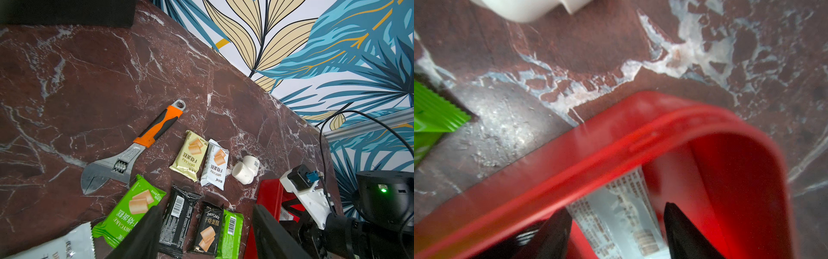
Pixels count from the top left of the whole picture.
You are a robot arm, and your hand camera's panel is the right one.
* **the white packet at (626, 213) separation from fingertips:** 10 millimeters
